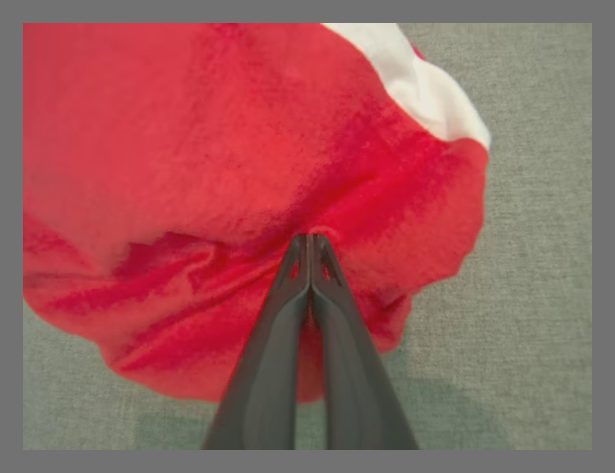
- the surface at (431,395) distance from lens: 0.11 m
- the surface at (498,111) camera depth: 0.13 m
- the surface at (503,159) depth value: 0.13 m
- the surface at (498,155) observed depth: 0.13 m
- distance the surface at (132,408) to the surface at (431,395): 0.13 m
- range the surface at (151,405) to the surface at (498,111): 0.21 m
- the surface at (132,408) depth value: 0.13 m
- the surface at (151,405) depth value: 0.13 m
